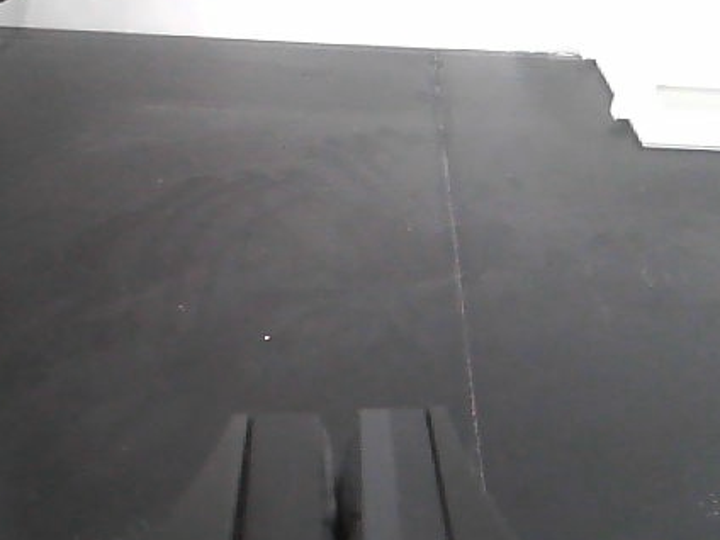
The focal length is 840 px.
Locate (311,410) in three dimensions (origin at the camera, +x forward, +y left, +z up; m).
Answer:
(0.349, 0.020, -0.058)

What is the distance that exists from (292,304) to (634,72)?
333 millimetres

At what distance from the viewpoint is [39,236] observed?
45.8 centimetres

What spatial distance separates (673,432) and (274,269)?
0.674 feet

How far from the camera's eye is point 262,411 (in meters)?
0.347

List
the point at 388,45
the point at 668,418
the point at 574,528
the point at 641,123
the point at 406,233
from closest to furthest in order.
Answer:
the point at 574,528
the point at 668,418
the point at 406,233
the point at 641,123
the point at 388,45

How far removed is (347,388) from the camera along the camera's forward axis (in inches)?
14.26

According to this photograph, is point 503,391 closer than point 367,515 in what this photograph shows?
No

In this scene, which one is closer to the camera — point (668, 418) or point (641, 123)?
point (668, 418)

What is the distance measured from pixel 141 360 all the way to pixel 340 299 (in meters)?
0.102

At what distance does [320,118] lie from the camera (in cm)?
61.6

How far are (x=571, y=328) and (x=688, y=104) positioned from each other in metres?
0.236

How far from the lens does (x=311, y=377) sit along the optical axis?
1.203 ft

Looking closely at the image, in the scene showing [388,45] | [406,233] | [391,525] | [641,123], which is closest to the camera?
[391,525]

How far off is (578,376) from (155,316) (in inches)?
7.77

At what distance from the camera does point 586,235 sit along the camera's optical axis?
48.1 centimetres

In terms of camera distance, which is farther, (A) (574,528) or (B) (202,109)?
(B) (202,109)

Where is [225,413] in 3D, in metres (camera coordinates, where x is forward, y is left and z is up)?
(0.345, 0.055, -0.059)

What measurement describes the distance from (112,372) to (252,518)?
290 millimetres

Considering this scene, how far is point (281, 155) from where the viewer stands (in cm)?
56.1

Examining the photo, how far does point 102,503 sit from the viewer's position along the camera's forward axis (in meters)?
0.302

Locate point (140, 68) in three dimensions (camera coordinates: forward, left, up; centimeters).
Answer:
(68.9, 18.1, 16.6)

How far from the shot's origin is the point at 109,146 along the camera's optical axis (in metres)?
0.561
